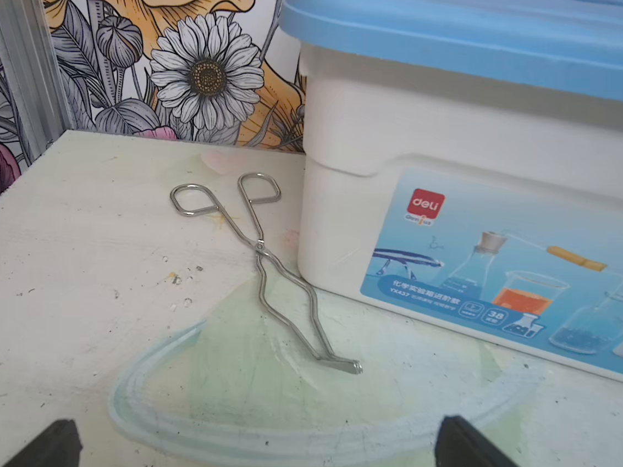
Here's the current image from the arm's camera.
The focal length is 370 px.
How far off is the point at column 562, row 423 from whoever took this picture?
236 mm

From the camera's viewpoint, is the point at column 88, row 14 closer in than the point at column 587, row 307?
no

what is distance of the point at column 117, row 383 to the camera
199 mm

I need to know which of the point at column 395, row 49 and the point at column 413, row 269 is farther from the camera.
the point at column 413, row 269

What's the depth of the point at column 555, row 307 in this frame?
225 mm

